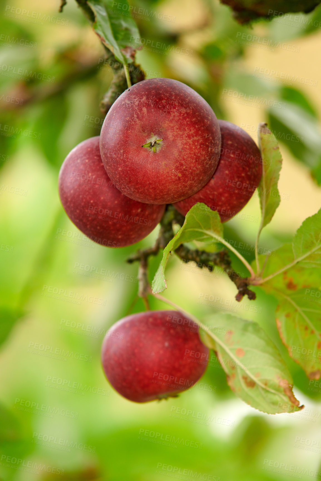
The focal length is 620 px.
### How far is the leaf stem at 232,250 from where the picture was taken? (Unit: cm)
37.7 cm

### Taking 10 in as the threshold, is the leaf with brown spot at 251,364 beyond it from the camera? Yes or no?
yes

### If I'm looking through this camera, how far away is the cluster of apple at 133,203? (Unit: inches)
14.4 in

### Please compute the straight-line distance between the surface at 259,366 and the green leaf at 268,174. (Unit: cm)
11.6 cm

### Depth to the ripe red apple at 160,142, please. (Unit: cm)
32.7 cm

